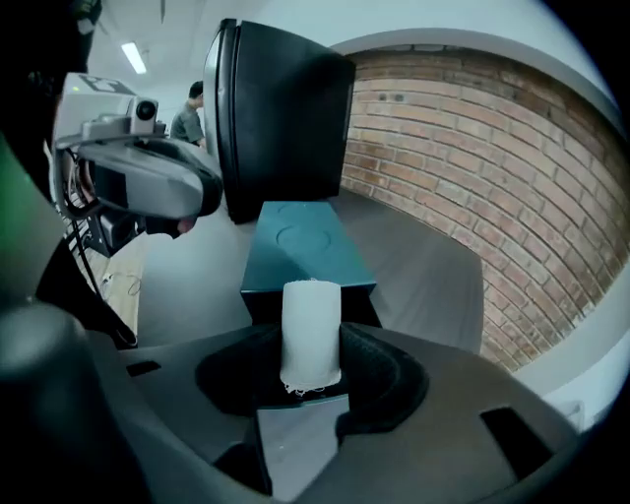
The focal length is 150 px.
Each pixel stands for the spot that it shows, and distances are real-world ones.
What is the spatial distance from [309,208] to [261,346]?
278 mm

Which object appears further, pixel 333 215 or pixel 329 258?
pixel 333 215

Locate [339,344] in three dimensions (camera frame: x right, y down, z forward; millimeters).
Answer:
(17, 64, 90)

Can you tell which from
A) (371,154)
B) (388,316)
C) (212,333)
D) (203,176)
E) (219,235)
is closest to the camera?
(203,176)

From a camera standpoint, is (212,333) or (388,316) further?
(388,316)

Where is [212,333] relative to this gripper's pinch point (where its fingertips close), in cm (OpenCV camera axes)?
(-12.2, 5.4, 4.6)

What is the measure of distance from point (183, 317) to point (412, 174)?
74.2cm

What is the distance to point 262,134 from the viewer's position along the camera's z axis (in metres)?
0.275

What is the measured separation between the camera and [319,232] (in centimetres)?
23.5

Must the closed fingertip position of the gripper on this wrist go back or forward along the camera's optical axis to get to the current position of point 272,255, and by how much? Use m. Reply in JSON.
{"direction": "forward", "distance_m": 0.076}

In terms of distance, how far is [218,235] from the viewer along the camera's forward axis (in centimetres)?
31.4

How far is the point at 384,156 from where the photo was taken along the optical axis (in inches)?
20.52

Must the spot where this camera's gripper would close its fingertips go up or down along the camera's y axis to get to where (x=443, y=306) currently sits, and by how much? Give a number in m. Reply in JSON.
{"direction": "down", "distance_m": 0.054}

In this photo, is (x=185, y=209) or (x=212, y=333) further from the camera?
(x=212, y=333)

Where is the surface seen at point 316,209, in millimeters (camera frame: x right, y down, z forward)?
(6, -84, 307)

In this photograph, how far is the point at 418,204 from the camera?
0.488 meters

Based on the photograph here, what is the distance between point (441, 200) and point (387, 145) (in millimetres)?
302

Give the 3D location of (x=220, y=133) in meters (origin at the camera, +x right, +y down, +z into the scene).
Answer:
(-0.192, -0.240, 0.232)

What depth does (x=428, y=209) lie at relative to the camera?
465 millimetres

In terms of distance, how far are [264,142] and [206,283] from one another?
318mm

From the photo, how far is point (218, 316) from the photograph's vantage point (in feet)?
0.566

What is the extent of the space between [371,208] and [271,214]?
417mm

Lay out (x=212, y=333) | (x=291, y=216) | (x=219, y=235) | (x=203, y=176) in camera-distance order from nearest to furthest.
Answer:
(x=203, y=176) → (x=212, y=333) → (x=291, y=216) → (x=219, y=235)

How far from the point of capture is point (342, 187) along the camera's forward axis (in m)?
0.732

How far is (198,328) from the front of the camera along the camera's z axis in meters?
0.153

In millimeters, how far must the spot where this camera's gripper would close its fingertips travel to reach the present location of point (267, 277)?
68

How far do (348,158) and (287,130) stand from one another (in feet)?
1.476
